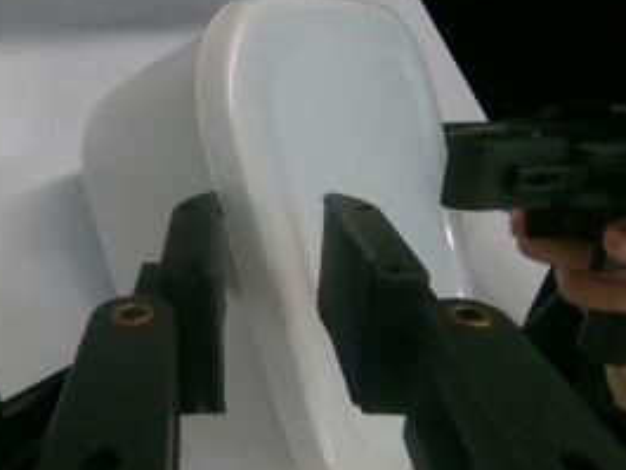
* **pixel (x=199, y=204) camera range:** 10.2 centimeters
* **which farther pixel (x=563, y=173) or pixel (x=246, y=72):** pixel (x=563, y=173)
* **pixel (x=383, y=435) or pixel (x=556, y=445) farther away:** pixel (x=383, y=435)
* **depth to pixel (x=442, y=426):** 7.2 centimeters
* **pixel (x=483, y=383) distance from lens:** 6.3 centimeters
